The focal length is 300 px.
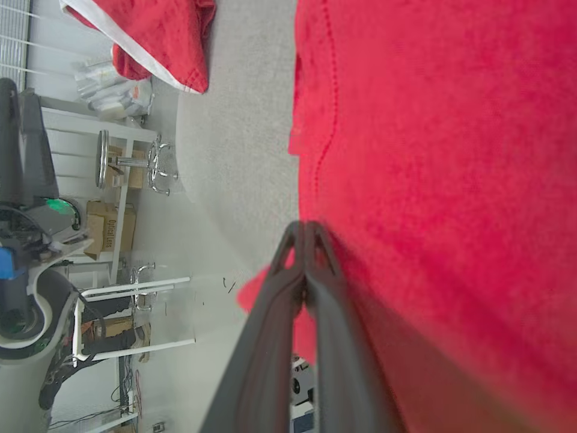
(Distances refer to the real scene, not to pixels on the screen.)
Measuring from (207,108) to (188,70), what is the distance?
0.049 metres

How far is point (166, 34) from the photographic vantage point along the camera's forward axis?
0.286m

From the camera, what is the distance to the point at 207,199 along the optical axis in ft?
0.872

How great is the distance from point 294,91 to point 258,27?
0.254 feet

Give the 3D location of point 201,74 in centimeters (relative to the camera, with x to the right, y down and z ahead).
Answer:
(-7.6, -12.6, 26.3)

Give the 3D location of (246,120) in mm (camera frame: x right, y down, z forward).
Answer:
(-28, -65, 202)

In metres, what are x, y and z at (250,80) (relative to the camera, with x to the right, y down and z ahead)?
(-0.025, -0.090, 0.195)

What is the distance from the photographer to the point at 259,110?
0.187m

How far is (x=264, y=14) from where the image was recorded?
182mm

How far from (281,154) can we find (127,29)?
244mm

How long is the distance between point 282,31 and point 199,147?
0.145 meters

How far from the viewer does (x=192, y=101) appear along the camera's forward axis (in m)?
0.298

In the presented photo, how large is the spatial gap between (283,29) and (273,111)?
1.76 inches

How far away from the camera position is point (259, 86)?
7.33 inches

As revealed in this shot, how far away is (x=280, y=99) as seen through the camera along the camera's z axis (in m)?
0.170

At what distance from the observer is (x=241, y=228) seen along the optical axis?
21.1cm

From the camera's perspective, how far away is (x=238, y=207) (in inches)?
8.51
